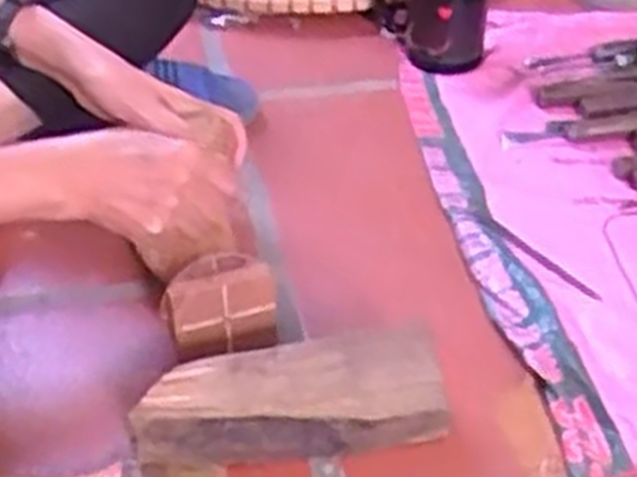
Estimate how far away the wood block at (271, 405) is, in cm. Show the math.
Opposite edges: (130, 424), (442, 380)
True span ~ 20.2 cm
Span in the image = sqrt((442 - 130)**2 + (424 - 380)**2) = 315 px
Focal length ~ 1130 px
Distance from the camera = focal length * true span / span in the image = 1130 * 20.2 / 315 = 72.5 cm
